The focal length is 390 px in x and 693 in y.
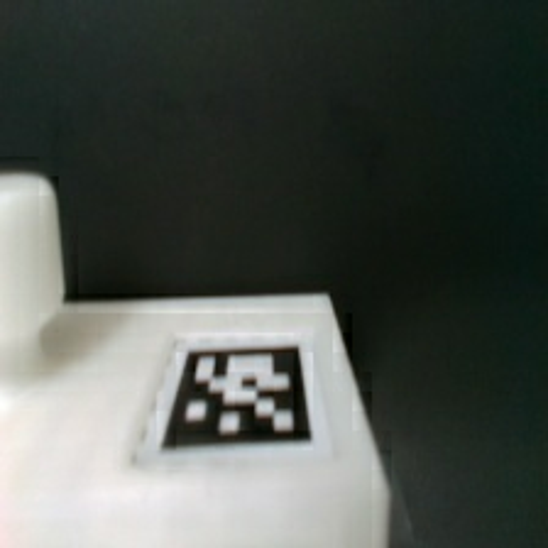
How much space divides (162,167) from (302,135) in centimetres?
3.5

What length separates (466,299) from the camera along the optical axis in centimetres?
10.3

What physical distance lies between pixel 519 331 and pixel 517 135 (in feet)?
0.098

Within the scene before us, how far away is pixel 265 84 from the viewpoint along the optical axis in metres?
0.095

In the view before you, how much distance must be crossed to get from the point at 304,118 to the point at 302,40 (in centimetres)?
1.0

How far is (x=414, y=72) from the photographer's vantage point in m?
0.095

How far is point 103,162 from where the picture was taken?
96 mm

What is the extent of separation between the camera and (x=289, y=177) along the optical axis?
0.098m

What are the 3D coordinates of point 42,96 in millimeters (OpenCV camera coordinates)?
(-57, -24, 94)

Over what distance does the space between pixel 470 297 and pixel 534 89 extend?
33 millimetres

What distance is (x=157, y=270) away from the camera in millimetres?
100

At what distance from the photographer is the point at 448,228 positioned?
10.1 cm

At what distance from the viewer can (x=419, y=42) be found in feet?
0.308

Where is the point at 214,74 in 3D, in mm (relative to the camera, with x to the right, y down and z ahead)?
(-16, -27, 94)

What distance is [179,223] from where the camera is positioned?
0.099 m

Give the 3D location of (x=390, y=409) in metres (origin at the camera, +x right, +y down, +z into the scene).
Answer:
(0.031, 0.022, 0.107)

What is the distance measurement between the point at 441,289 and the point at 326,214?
0.033 metres
